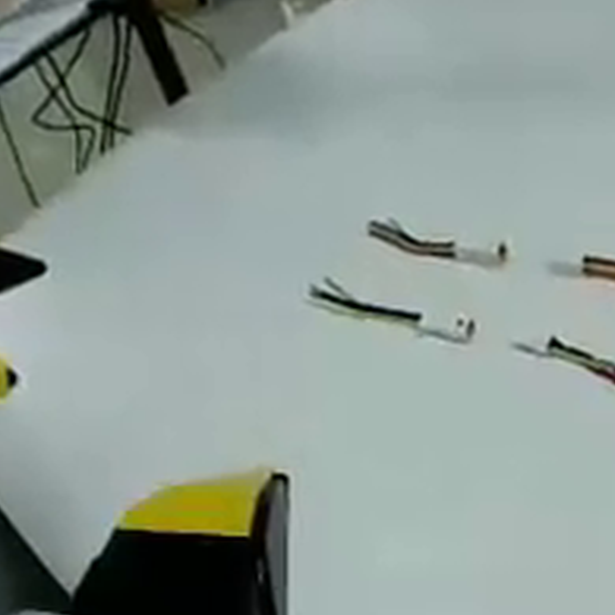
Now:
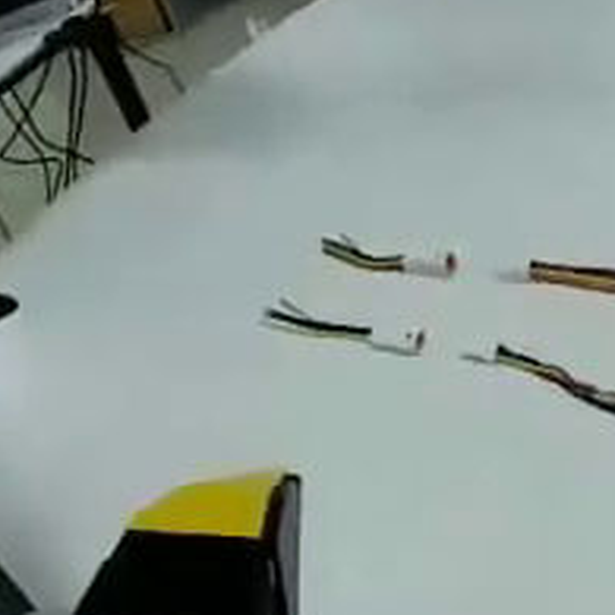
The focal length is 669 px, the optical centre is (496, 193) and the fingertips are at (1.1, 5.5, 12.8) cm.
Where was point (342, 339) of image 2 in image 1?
[389, 322]
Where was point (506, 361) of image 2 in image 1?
[558, 353]
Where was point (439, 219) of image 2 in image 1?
[487, 208]
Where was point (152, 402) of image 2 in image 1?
[186, 376]
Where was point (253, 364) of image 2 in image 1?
[295, 343]
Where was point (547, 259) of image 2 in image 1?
[600, 254]
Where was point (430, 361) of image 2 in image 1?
[479, 349]
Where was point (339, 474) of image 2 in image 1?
[379, 458]
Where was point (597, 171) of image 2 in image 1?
out of view
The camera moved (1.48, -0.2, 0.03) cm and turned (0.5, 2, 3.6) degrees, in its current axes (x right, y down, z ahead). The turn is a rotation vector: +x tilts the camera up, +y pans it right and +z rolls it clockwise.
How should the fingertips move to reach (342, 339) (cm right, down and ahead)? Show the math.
Same point in image 1: (389, 322)
Lens distortion: too large to triangulate
Depth ≈ 31.2 cm
Right of the camera ≈ -7.5 cm
Down from the camera ≈ 7.0 cm
Offset = (right, down, depth) - fingertips = (-7.5, 7.0, 31.2) - (1.1, 5.5, 12.8) = (-8.6, 1.5, 18.4) cm
Is that point where the fingertips would close? no
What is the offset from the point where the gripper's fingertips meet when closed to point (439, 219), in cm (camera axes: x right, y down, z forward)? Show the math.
Same point in image 1: (487, 208)
Lens distortion: small
With the camera's turn undone = (487, 208) rotated by (-0.5, -2, -3.6) degrees = (465, 215)
Disparity in x = 465 - 439 = 26 px
Pixels from centre = 465 - 496 = -31 px
Depth = (focal length · move right - pixels from centre · move ahead) / disparity = (669 · 1.48 - (-31) · 0.03) / 26 = (990.12 - (-0.93)) / 26 = 991.05 / 26 = 38.1 cm
Right of the camera = (x - centre x) · depth / focal length = (439 - 496) · 38.1 / 669 = -3.2 cm
Down from the camera = (y - centre y) · depth / focal length = (219 - 193) · 38.1 / 669 = 1.5 cm
Offset = (right, down, depth) - fingertips = (-3.2, 1.5, 38.1) - (1.1, 5.5, 12.8) = (-4.3, -4.0, 25.3) cm
Is that point where the fingertips would close? no
